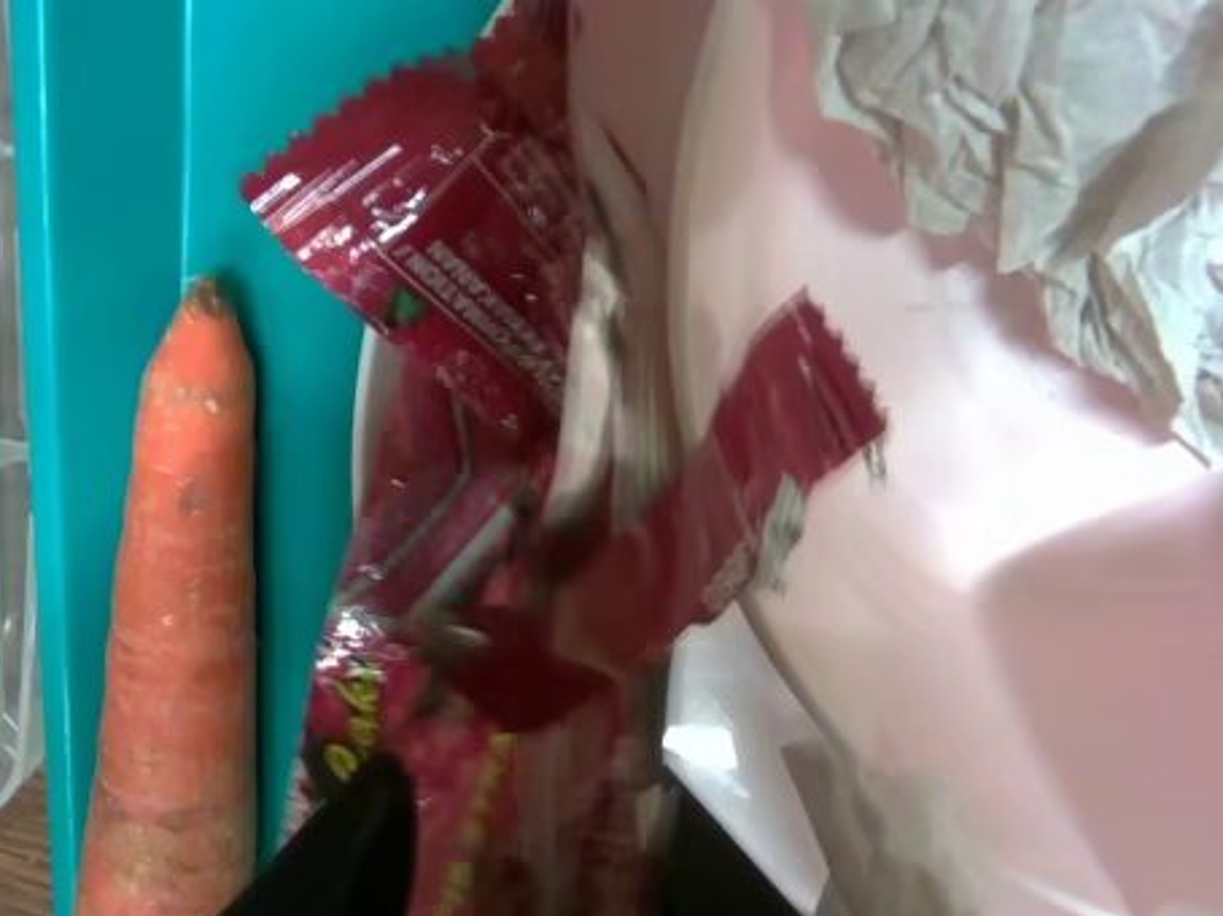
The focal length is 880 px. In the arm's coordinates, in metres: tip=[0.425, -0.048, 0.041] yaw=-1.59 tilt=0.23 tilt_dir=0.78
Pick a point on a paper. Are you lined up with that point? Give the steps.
Paper: at (1138, 136)
Going straight down, the gripper lands at: (554, 644)
Error right in the picture ≈ 0.050 m
Error up in the picture ≈ 0.067 m
Picture right, in the arm's axes = (cos(yaw), sin(yaw)) = (cos(-1.59), sin(-1.59)) = (-0.019, -1.000)
Picture up, in the arm's axes = (-sin(yaw), cos(yaw)) = (1.000, -0.019)
Move = error right × picture right + error up × picture up = 0.050 × (-0.019, -1.000) + 0.067 × (1.000, -0.019) = (0.066, -0.051) m
Target = tip + move = (0.425, -0.048) + (0.066, -0.051) = (0.491, -0.099) m
Distance to move = √(0.066² + (-0.051)²) = 0.083 m
Lined up (within 0.02 m)? 0.083 ≥ 0.02, so no
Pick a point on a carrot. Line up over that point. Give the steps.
Carrot: at (168, 852)
Going straight down, the gripper lands at: (554, 644)
Error right in the picture ≈ -0.056 m
Error up in the picture ≈ -0.034 m
Picture right, in the arm's axes = (cos(yaw), sin(yaw)) = (cos(-1.59), sin(-1.59)) = (-0.019, -1.000)
Picture up, in the arm's axes = (-sin(yaw), cos(yaw)) = (1.000, -0.019)
Move = error right × picture right + error up × picture up = -0.056 × (-0.019, -1.000) + (-0.034) × (1.000, -0.019) = (-0.033, 0.057) m
Target = tip + move = (0.425, -0.048) + (-0.033, 0.057) = (0.392, 0.009) m
Distance to move = √((-0.033)² + 0.057²) = 0.066 m
Already lined up (within 0.02 m)? 0.066 ≥ 0.02, so no
